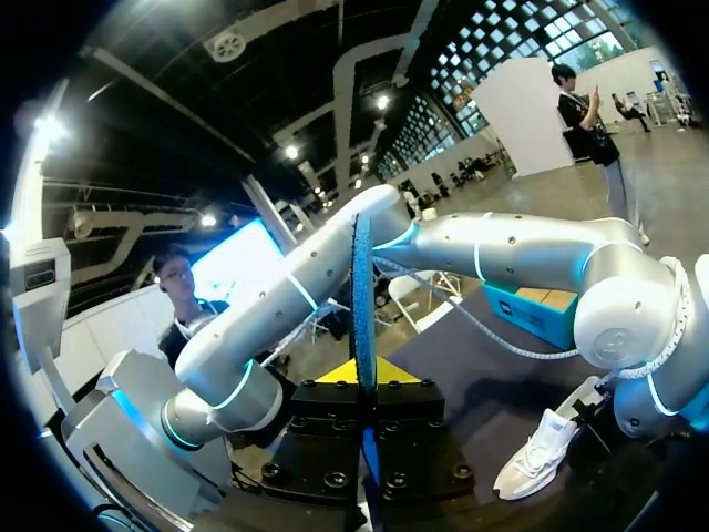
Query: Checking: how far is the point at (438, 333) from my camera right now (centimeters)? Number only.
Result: 91.3
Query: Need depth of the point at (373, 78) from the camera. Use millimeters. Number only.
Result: 4545
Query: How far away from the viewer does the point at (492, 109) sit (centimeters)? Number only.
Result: 417.3
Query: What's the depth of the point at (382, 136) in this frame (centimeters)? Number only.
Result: 704.8
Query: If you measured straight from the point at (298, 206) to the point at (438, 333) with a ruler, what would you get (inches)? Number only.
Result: 267.9
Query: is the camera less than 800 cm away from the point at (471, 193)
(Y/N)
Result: Y
